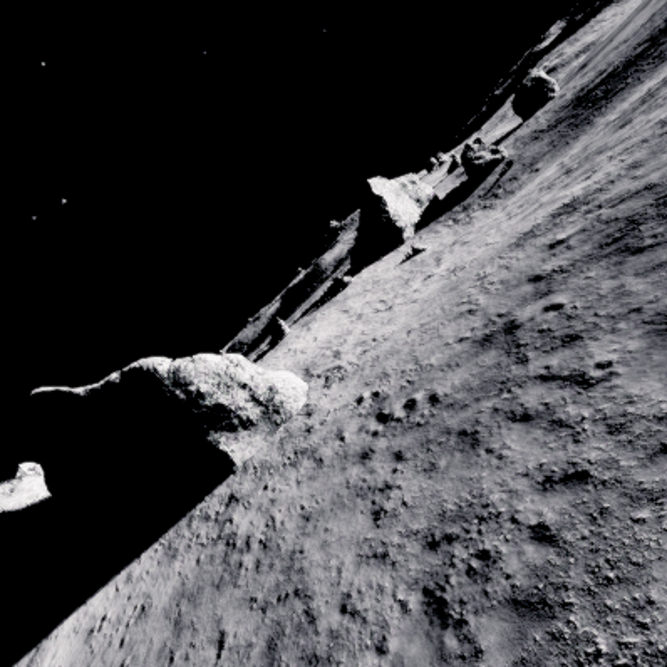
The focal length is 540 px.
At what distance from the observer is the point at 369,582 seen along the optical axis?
9.27m

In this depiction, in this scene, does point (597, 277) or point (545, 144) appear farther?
point (545, 144)

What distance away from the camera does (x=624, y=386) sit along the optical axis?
8270 millimetres

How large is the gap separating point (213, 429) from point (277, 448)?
9.66ft

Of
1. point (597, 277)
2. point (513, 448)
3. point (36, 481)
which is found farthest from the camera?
point (36, 481)

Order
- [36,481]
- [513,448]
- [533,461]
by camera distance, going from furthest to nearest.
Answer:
[36,481] → [513,448] → [533,461]

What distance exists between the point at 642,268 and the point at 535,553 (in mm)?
7052

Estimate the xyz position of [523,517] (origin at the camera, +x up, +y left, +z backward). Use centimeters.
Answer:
(-279, -289, -759)

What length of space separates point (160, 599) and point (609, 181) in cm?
1995

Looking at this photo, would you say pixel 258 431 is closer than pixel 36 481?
Yes

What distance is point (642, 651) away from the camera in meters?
4.70

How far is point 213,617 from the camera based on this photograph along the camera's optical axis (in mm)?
12652

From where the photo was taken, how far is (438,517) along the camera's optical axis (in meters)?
9.34

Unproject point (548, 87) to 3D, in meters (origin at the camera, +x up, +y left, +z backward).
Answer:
(30.77, -27.85, -71.30)

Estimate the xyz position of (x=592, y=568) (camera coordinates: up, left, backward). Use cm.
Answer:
(-286, -315, -592)

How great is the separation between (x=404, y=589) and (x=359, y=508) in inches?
140

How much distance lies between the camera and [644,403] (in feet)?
24.9

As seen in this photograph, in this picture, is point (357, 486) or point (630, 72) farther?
point (630, 72)

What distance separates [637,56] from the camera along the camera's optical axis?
46.0 metres

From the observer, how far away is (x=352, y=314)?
3940 cm

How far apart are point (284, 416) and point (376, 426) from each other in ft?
27.7

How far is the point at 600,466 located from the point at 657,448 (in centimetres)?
82

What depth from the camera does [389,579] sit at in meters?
8.92
